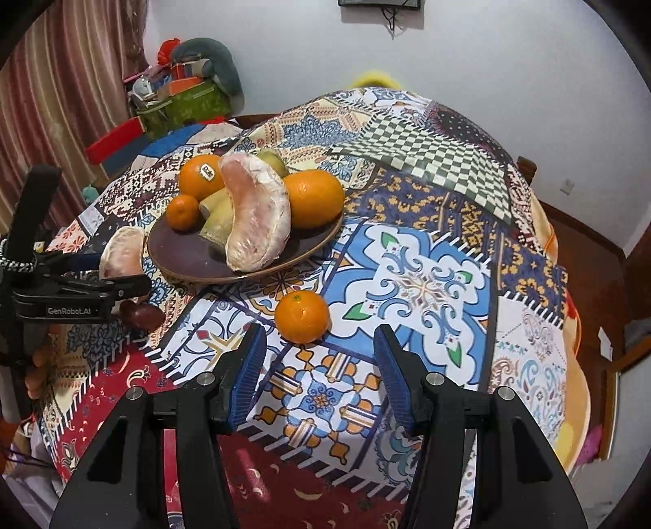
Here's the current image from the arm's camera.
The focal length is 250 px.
the small tangerine - width (centimeters) ... 3.4
the small tangerine depth value (centimeters) ... 14.2
